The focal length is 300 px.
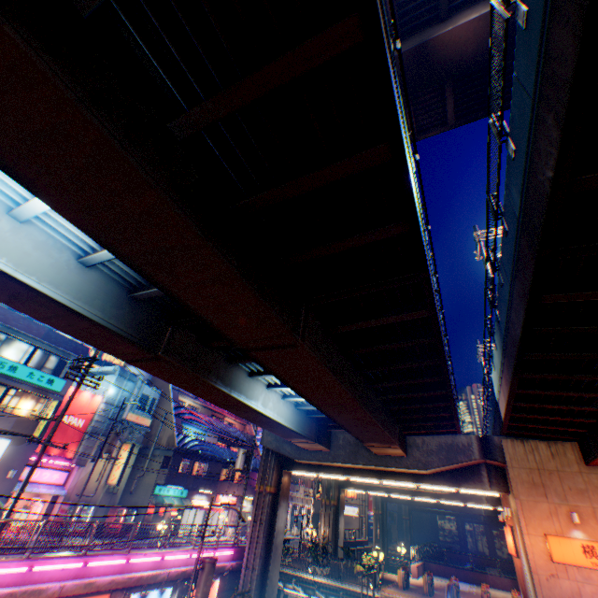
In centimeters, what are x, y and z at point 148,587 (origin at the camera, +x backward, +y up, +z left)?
(-1581, -1524, 798)

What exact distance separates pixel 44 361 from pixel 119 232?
24.4 m

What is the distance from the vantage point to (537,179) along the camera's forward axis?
226 inches

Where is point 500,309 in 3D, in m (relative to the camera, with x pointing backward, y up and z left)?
(-11.37, -0.41, -7.66)

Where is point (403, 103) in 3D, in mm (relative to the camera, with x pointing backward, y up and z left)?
(-17969, 11764, -6261)

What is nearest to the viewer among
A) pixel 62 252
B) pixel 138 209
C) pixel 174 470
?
pixel 138 209

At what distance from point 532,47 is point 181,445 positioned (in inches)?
1419

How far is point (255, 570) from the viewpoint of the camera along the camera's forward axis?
20.4 m

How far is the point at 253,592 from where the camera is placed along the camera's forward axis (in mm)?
19781

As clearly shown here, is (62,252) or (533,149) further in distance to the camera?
(62,252)

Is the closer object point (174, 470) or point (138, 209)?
point (138, 209)

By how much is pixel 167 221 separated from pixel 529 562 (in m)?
21.9

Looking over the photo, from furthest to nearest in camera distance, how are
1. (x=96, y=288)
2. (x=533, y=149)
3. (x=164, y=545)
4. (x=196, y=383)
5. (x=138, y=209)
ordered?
1. (x=164, y=545)
2. (x=196, y=383)
3. (x=96, y=288)
4. (x=533, y=149)
5. (x=138, y=209)

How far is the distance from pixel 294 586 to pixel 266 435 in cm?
1077

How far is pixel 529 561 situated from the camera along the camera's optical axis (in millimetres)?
14750

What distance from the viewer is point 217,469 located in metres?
36.2

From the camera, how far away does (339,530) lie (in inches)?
1265

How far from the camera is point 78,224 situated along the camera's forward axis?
536 centimetres

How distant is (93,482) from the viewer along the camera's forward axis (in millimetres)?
25578

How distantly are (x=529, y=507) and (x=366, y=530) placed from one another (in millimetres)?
53618

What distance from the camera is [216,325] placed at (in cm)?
793

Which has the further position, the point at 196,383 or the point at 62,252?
the point at 196,383

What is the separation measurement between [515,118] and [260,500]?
86.8 ft
